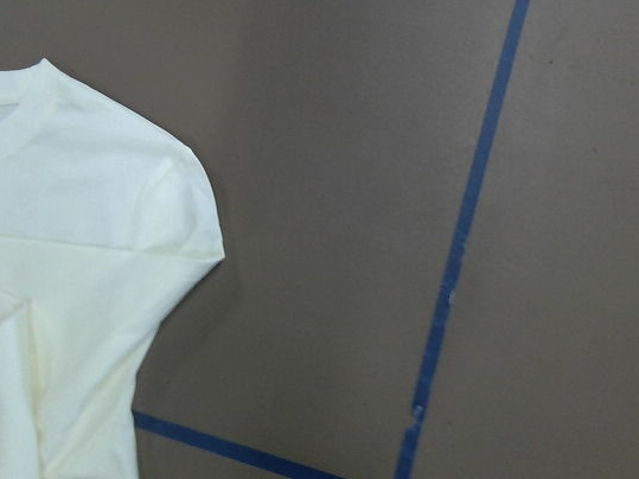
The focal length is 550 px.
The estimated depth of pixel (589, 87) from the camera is 15.4 inches.
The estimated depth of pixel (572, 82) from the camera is 15.4 inches.
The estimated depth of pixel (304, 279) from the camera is 14.8 inches.
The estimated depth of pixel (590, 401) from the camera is 13.9 inches.
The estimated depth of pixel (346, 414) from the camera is 14.2 inches.
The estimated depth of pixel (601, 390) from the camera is 14.0 inches.
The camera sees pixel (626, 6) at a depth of 15.8 inches.
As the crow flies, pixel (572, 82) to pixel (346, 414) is 11.1 inches.
